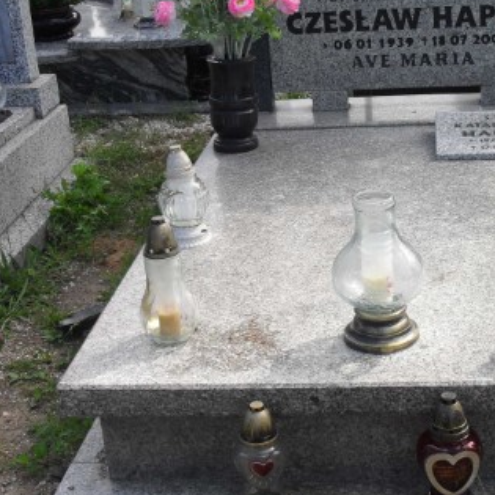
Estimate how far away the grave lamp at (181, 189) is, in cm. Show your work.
Edges: (177, 143), (186, 248)
Actual size ≈ 27.0 cm
Apparent size = sqrt((186 - 177)^2 + (248 - 143)^2) = 105 px
Focal length ≈ 1010 px
Depth = focal length * actual size / apparent size = 1010 * 27.0 / 105 = 259.7 cm
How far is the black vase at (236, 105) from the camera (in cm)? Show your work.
Edges: (233, 59), (233, 153)
Actual size ≈ 29.9 cm
Apparent size = 153 - 59 = 94 px
Depth = focal length * actual size / apparent size = 1010 * 29.9 / 94 = 321.3 cm
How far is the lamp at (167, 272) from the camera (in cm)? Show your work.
Edges: (152, 216), (173, 345)
Actual size ≈ 27.3 cm
Apparent size = sqrt((173 - 152)^2 + (345 - 216)^2) = 131 px
Depth = focal length * actual size / apparent size = 1010 * 27.3 / 131 = 210.5 cm
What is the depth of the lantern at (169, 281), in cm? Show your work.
Edges: (152, 216), (181, 343)
Actual size ≈ 27.3 cm
Apparent size = sqrt((181 - 152)^2 + (343 - 216)^2) = 130 px
Depth = focal length * actual size / apparent size = 1010 * 27.3 / 130 = 212.1 cm
